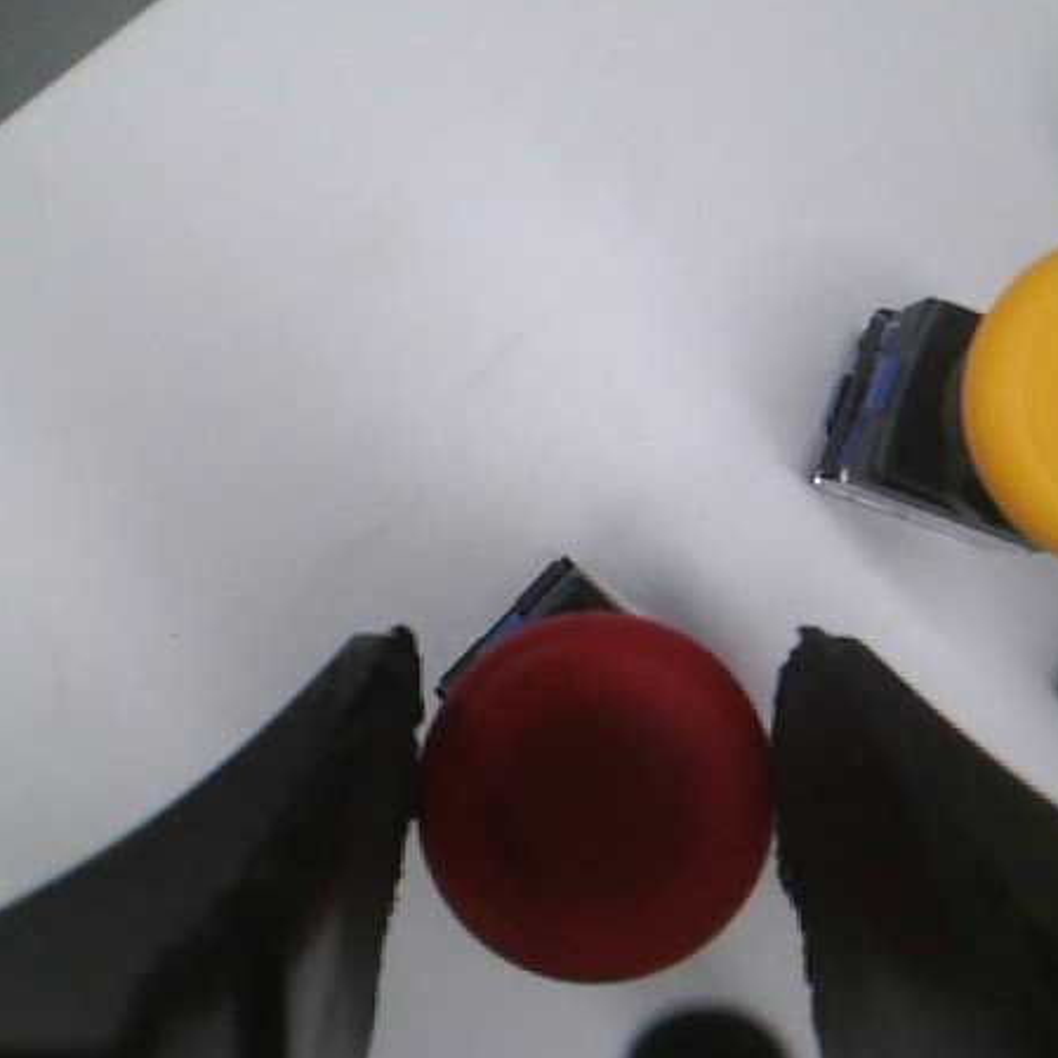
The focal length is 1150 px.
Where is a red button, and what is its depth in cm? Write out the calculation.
Pixel: (594, 766)
Edge pixels: (596, 613), (596, 981)
Size in pixels = 981 - 613 = 368 px
Actual size ≈ 3.5 cm
Depth = focal length · actual size / size in pixels = 1150 · 3.5 / 368 = 10.9 cm
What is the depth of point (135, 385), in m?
0.195
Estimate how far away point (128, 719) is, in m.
0.191
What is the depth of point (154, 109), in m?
0.197
